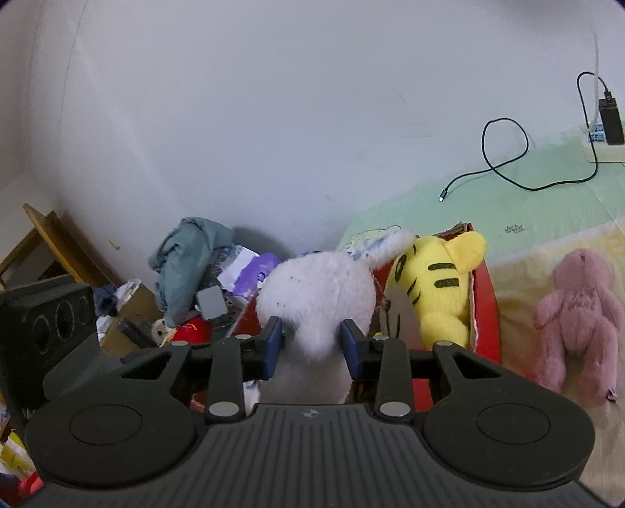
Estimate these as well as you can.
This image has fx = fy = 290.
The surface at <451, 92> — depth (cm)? about 45.3 cm
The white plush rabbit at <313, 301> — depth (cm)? about 13.2 cm
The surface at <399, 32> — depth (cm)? about 41.0 cm
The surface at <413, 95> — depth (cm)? about 49.0 cm
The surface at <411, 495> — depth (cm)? about 3.3 cm
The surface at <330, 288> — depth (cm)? about 13.5 cm
